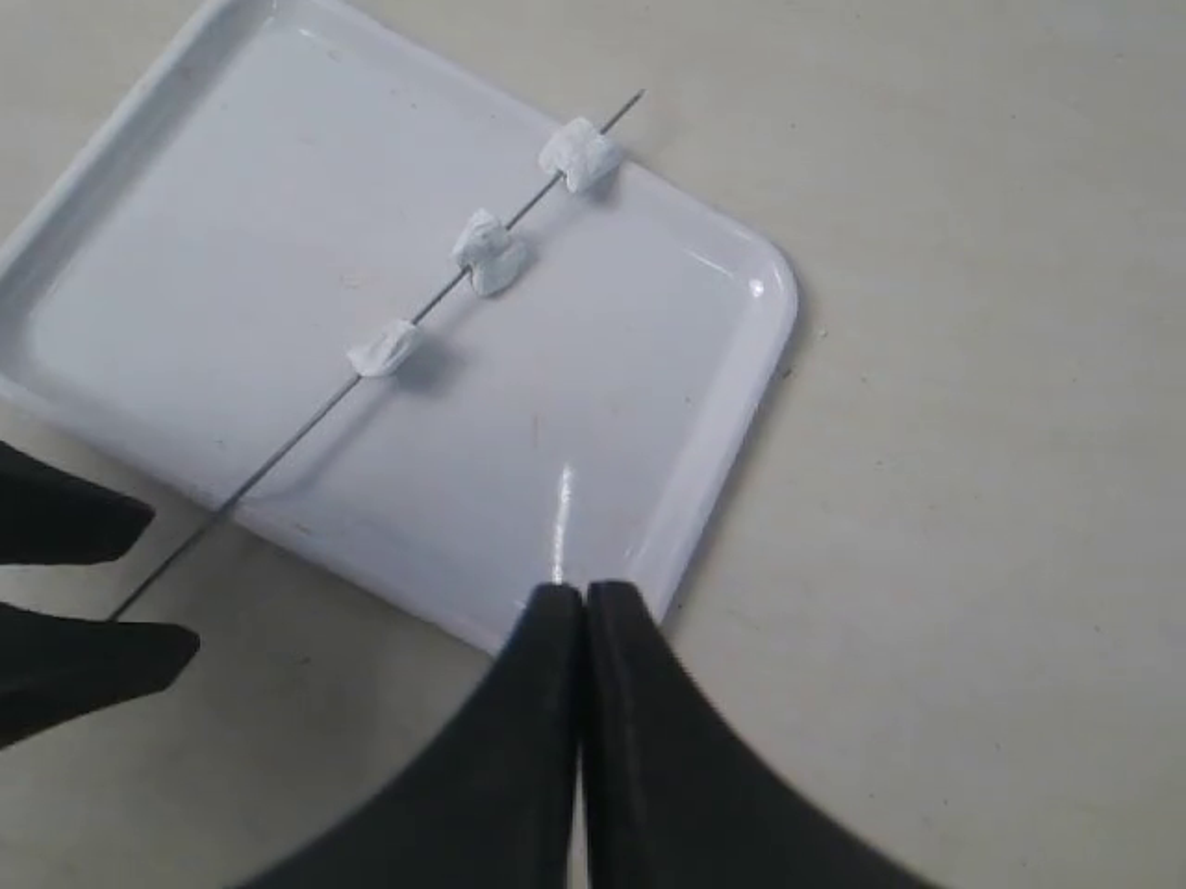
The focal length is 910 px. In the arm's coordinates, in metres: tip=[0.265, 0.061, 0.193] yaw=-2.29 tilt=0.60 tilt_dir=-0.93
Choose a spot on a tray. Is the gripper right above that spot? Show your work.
Tray: pixel (269, 202)
Spot straight below the gripper: (490, 630)
Offset right in the picture ≈ -0.089 m
Offset up in the picture ≈ 0.158 m
Picture right, in the arm's axes = (cos(yaw), sin(yaw)) = (cos(-2.29), sin(-2.29)) = (-0.659, -0.752)
Picture up, in the arm's axes = (-sin(yaw), cos(yaw)) = (0.752, -0.659)
Move = offset right * picture right + offset up * picture up = -0.089 * (-0.659, -0.752) + 0.158 * (0.752, -0.659) = (0.177, -0.037) m
Target = tip + move = (0.265, 0.061) + (0.177, -0.037) = (0.442, 0.024) m
Distance to move = sqrt(0.177^2 + (-0.037)^2) = 0.181 m
Lined up (within 0.02 m)? 0.181 >= 0.02, so no
